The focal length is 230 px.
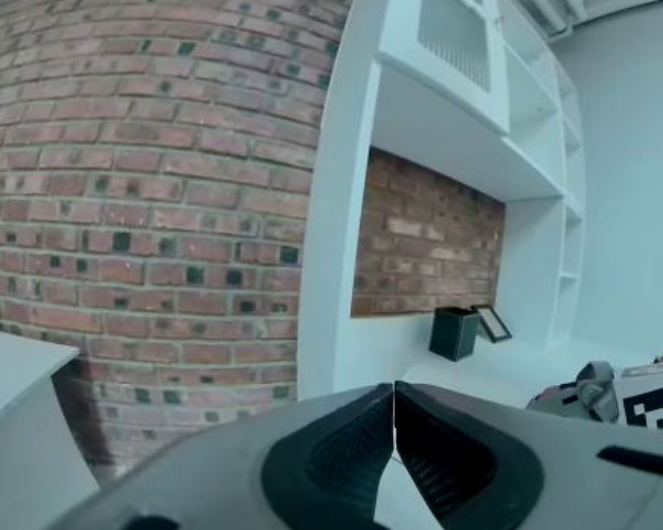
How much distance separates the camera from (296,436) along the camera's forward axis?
0.065m

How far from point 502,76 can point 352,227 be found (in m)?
0.467

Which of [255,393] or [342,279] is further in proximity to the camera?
[255,393]

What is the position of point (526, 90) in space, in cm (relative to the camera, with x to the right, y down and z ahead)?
(56.2, -55.5, 44.2)

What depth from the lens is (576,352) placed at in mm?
453

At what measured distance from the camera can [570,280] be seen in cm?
59.5

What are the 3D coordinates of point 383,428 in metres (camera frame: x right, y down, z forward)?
(0.020, 0.074, 0.088)

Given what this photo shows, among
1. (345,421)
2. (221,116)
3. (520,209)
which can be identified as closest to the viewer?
(345,421)

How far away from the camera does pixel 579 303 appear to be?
57.3 cm

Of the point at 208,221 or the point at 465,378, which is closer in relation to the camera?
the point at 465,378

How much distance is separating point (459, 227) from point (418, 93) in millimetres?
536

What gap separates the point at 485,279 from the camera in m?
0.782

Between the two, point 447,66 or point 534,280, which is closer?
point 447,66

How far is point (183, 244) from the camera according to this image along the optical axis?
18.58 inches

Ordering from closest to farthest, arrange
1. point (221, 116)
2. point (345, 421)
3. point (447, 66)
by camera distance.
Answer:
point (345, 421)
point (447, 66)
point (221, 116)

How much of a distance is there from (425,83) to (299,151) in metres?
0.332

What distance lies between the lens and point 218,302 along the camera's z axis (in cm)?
50.4

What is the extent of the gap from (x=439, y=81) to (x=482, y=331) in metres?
0.705

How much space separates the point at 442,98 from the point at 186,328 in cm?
66.6

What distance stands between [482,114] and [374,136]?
0.235 meters

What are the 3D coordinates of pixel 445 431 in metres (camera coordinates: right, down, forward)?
(0.036, 0.058, 0.061)

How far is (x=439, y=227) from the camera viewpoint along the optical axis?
679mm

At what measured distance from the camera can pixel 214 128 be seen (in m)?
0.463
